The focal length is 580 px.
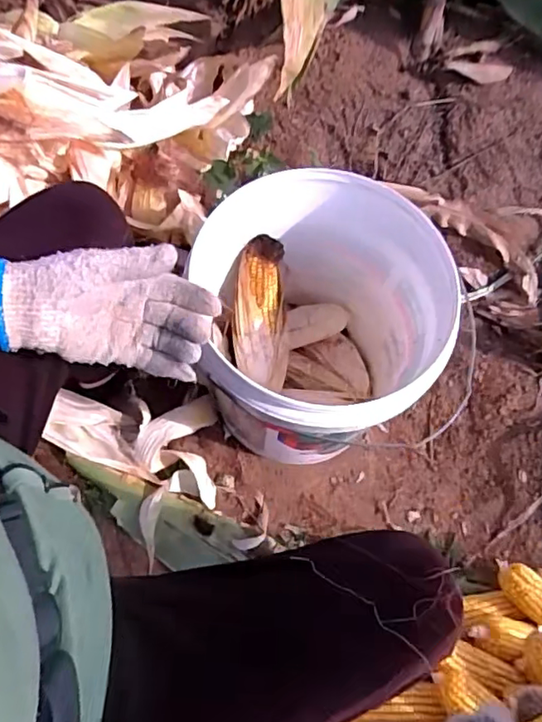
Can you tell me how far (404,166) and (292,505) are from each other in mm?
646

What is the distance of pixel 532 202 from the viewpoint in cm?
105.9

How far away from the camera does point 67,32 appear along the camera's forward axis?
96.7cm

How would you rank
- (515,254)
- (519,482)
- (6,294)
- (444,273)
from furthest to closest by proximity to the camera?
(515,254) > (519,482) > (444,273) > (6,294)

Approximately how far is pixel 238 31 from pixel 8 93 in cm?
51.0

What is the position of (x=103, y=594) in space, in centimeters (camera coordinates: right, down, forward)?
(-10.7, 14.9, 36.8)

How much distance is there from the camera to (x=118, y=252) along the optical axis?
0.426 m

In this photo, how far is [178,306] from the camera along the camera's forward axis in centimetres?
48.7

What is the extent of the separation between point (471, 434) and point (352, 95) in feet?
2.086

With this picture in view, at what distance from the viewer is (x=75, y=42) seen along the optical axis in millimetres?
942

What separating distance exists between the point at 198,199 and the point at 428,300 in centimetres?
39.8

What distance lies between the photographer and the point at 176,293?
19.07 inches

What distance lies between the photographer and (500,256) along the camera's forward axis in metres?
1.029

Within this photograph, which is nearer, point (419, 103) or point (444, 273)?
point (444, 273)

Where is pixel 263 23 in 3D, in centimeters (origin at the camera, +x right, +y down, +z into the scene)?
(-1.4, -61.8, 105.7)

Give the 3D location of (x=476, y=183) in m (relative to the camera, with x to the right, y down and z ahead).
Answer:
(0.377, -0.327, 1.061)

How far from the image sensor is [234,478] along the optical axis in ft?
2.960

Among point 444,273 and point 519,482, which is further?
point 519,482

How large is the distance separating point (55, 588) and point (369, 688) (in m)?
0.228

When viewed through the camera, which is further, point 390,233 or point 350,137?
point 350,137

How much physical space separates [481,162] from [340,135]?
264 mm

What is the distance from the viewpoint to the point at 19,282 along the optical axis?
0.422m

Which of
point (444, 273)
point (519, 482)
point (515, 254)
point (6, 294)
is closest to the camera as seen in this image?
point (6, 294)
